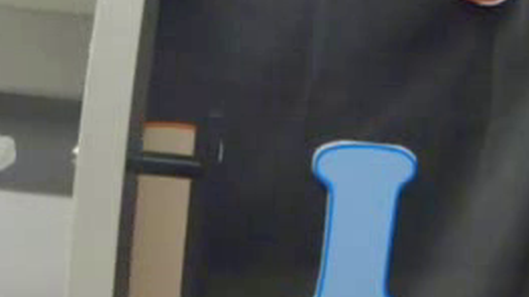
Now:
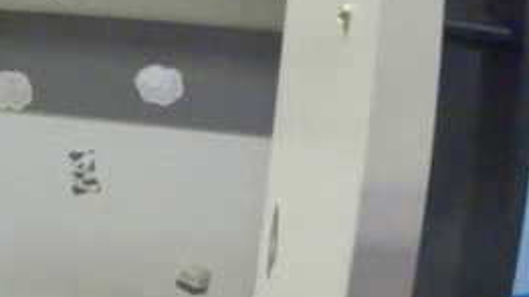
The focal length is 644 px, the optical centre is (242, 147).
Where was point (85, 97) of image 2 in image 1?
out of view
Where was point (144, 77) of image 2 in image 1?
out of view
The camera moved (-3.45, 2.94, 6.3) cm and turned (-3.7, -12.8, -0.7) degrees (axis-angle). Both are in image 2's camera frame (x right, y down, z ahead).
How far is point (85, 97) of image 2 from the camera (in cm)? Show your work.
In image 1: out of view, so can't triangulate
Estimated depth ~ 69.3 cm
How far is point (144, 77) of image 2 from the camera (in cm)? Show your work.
In image 1: out of view, so can't triangulate
Estimated depth ~ 69.0 cm
